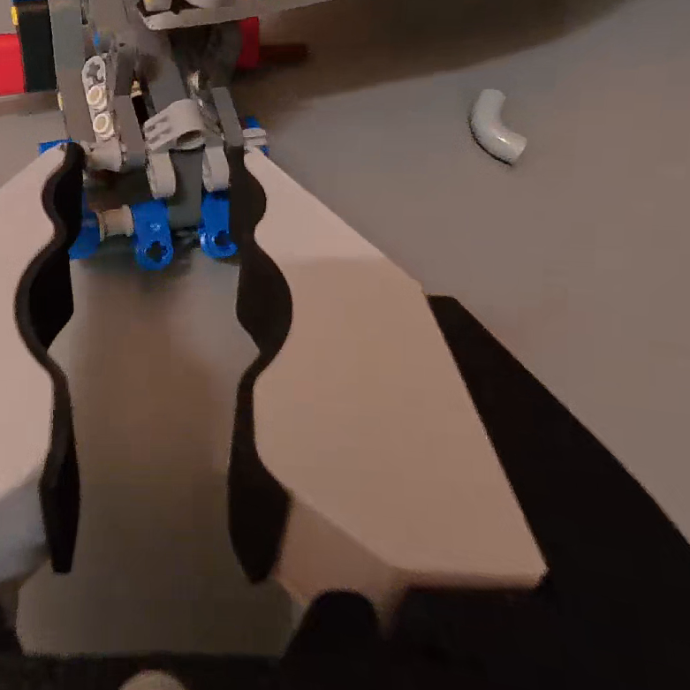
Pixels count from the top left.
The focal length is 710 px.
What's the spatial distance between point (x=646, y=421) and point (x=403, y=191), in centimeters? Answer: Roughly 7.6 cm
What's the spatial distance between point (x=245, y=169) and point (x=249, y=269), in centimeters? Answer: Roughly 2.3 cm
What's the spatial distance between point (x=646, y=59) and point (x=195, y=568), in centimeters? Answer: Roughly 18.7 cm
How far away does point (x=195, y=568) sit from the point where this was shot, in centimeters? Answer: Roughly 15.6 cm
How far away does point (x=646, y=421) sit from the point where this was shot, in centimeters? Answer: Roughly 19.1 cm
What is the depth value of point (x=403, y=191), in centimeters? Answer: Roughly 19.3 cm
